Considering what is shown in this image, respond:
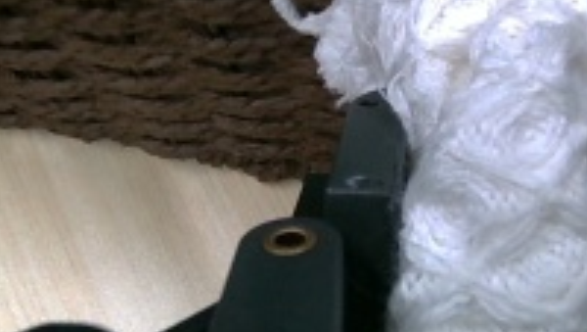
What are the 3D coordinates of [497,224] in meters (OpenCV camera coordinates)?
(0.021, 0.006, 0.066)

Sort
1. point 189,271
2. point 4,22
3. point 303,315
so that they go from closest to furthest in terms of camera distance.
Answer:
1. point 303,315
2. point 4,22
3. point 189,271

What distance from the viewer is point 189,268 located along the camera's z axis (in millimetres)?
184

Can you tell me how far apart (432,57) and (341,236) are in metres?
0.024

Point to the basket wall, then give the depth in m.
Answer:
(16, 19), 0.135 m

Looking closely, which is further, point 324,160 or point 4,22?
point 324,160

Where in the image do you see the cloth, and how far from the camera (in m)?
(529, 180), 0.066 m

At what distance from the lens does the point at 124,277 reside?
185mm

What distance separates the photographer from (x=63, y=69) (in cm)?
15.4

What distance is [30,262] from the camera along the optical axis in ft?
0.623

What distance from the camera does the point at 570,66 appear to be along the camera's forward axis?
0.232 feet

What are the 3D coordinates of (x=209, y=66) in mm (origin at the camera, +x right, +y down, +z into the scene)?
(-17, -21, 139)

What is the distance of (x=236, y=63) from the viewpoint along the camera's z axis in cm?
13.6

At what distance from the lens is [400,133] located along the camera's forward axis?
0.081 metres

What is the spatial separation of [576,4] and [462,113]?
0.063 ft

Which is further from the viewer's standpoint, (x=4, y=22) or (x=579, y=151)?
(x=4, y=22)

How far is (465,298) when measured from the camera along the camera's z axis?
6.6 cm
